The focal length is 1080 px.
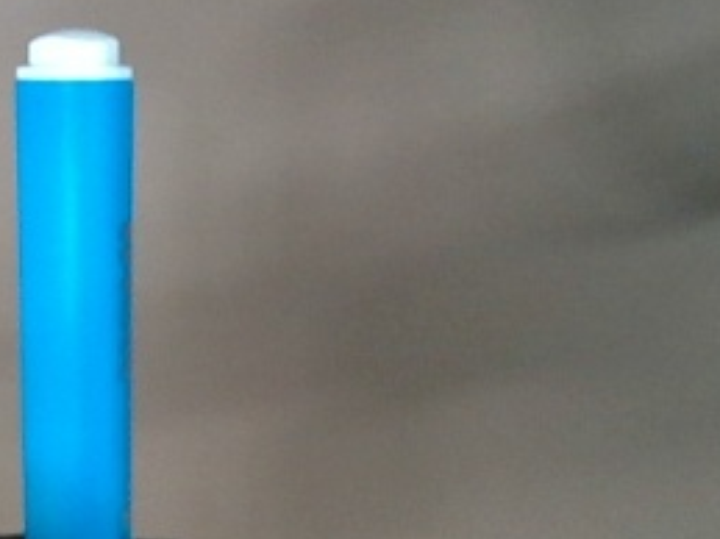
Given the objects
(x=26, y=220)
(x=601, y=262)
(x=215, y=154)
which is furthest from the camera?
(x=601, y=262)

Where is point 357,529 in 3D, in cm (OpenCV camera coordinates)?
(-0.2, 6.5, 27.6)

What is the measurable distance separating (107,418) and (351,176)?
124mm

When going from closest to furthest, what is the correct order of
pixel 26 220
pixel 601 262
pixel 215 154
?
pixel 26 220 < pixel 215 154 < pixel 601 262

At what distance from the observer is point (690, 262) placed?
0.27 meters

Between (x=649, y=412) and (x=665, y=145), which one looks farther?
(x=649, y=412)

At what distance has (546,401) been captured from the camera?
0.27m

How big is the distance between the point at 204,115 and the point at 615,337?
0.364 ft

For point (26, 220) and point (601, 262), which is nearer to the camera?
point (26, 220)

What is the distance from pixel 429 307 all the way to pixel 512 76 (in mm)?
56

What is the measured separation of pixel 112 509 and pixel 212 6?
128mm

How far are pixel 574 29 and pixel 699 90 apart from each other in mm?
32

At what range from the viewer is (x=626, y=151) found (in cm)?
25.7

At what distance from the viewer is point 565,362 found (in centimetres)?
27.1

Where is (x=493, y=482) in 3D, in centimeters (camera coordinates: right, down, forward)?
(3.1, 5.2, 27.8)

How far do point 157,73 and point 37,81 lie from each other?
0.11m

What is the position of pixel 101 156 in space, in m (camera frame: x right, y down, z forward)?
(-0.031, -0.013, 0.125)

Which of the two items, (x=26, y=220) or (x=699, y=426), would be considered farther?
(x=699, y=426)

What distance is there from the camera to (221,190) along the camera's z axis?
0.24m

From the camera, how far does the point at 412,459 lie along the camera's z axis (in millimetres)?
273

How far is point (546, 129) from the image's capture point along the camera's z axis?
0.25 m

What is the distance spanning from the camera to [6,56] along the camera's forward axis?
227 mm

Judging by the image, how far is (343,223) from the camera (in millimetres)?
251
